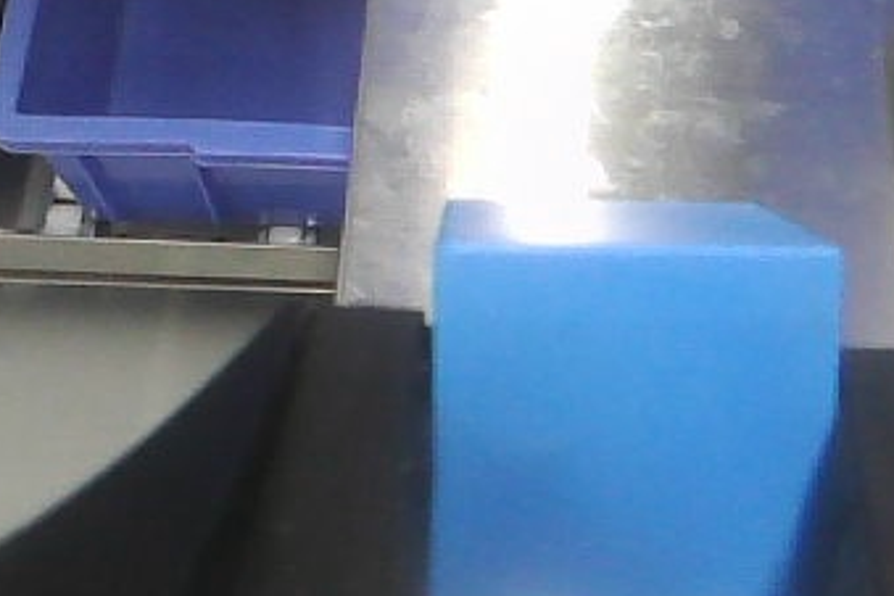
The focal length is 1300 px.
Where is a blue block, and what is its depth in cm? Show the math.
Location: (636, 354)
Edges: (436, 420), (831, 427)
Apparent size = sqrt((831 - 436)^2 + (427 - 420)^2) = 395 px
Physical size: about 3.4 cm
Distance from the camera = focal length * physical size / apparent size = 1300 * 3.4 / 395 = 11.2 cm
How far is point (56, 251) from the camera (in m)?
0.917
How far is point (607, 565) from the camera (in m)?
0.110
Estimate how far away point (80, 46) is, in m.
0.884
